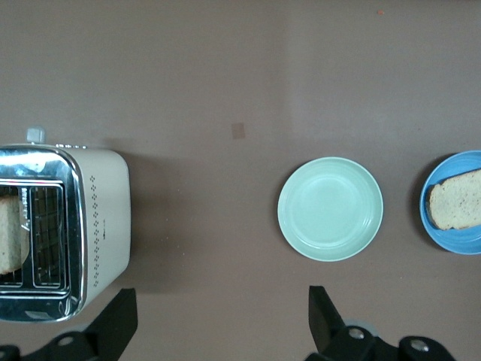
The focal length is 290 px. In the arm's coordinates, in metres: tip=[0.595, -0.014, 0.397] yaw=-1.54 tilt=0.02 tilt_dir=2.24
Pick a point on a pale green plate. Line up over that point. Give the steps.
Pale green plate: at (329, 207)
Going straight down, the gripper lands at: (242, 194)
Offset right in the image ≈ 0.169 m
Offset up in the image ≈ -0.027 m
Image right, in the arm's axes = (cos(yaw), sin(yaw)) = (cos(-1.54), sin(-1.54)) = (0.031, -1.000)
Image up, in the arm's axes = (-sin(yaw), cos(yaw)) = (1.000, 0.031)
Move = offset right · image right + offset up · image up = 0.169 · (0.031, -1.000) + (-0.027) · (1.000, 0.031) = (-0.022, -0.170) m
New position = tip + move = (0.595, -0.014) + (-0.022, -0.170) = (0.573, -0.184) m
Length of the move = √((-0.022)² + (-0.170)²) = 0.171 m
Lined up already (within 0.02 m)? 0.171 ≥ 0.02, so no
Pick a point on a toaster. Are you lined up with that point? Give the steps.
Toaster: at (65, 193)
Going straight down, the gripper lands at: (242, 194)
Offset right in the image ≈ -0.230 m
Offset up in the image ≈ 0.030 m
Image right, in the arm's axes = (cos(yaw), sin(yaw)) = (cos(-1.54), sin(-1.54)) = (0.031, -1.000)
Image up, in the arm's axes = (-sin(yaw), cos(yaw)) = (1.000, 0.031)
Move = offset right · image right + offset up · image up = -0.230 · (0.031, -1.000) + 0.030 · (1.000, 0.031) = (0.023, 0.231) m
New position = tip + move = (0.595, -0.014) + (0.023, 0.231) = (0.618, 0.217) m
Length of the move = √(0.023² + 0.231²) = 0.232 m
Lined up (within 0.02 m)? 0.232 ≥ 0.02, so no
